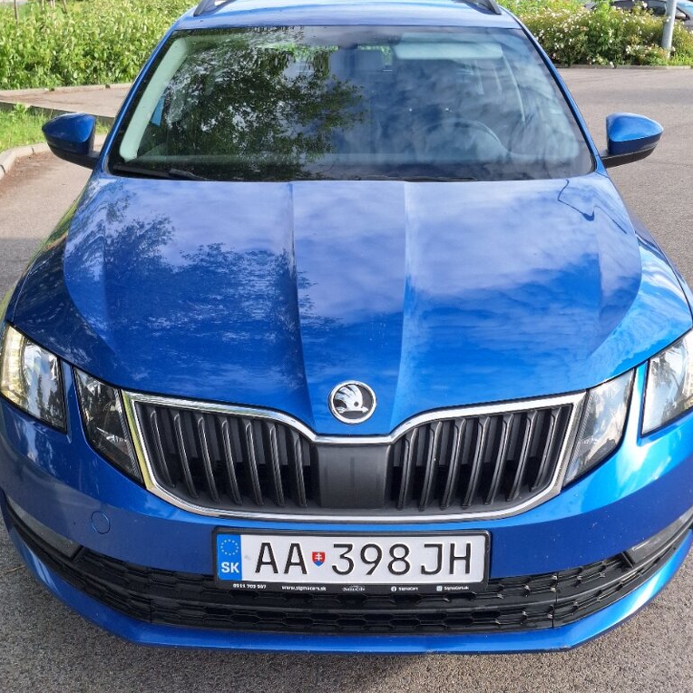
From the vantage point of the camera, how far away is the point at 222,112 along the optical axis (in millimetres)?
3648

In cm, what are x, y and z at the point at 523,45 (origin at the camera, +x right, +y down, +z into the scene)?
(66, -112, 402)

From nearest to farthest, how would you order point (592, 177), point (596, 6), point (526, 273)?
point (526, 273), point (592, 177), point (596, 6)

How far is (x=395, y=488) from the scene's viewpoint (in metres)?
2.20

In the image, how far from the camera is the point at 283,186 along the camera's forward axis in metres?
3.16

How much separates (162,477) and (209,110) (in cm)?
181

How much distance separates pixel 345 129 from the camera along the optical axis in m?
3.50

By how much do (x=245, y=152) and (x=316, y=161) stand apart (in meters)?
0.24

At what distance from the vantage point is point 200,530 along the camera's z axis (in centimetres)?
218

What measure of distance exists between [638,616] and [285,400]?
126 centimetres

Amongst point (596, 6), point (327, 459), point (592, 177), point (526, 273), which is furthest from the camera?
point (596, 6)

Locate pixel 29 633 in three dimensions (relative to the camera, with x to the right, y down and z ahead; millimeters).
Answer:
(-847, 767, 2791)

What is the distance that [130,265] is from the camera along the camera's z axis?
8.86 feet

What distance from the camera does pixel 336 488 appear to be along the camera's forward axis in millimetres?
2178

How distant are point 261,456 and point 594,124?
1139 cm

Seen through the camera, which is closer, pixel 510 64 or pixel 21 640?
pixel 21 640

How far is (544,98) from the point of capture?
12.4 feet

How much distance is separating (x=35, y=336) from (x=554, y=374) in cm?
123

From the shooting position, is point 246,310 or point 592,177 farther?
point 592,177

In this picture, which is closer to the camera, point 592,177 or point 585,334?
point 585,334

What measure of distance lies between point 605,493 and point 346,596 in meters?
0.59

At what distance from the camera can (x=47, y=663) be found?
2.67 metres

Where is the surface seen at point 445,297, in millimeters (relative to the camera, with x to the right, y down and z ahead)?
(232, -115, 2505)
